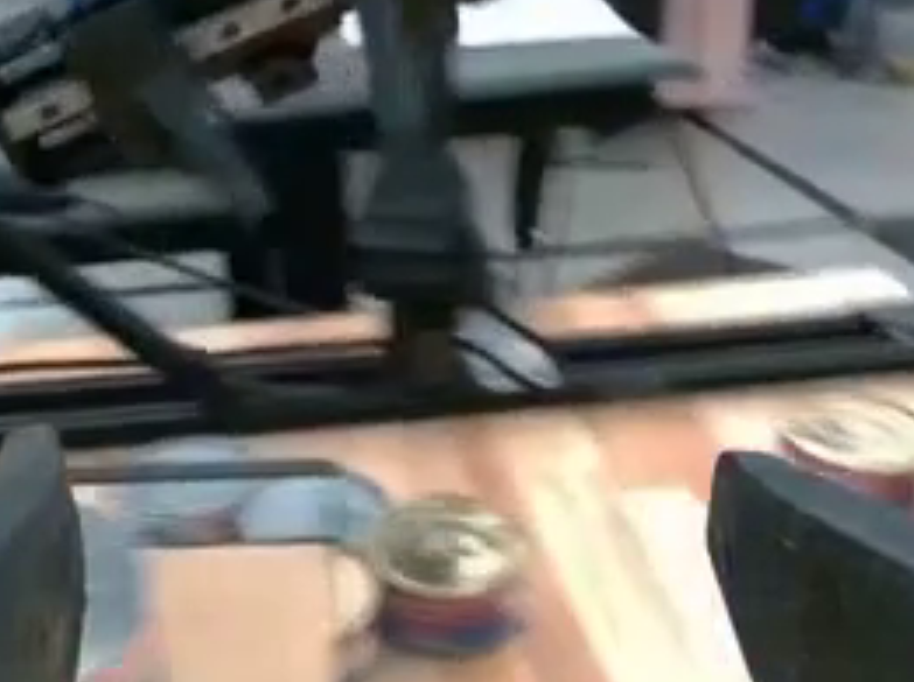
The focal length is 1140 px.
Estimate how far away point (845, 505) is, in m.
0.090
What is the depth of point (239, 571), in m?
0.408
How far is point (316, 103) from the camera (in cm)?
102.9
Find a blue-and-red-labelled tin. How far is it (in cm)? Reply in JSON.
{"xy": [449, 554], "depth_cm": 58.1}
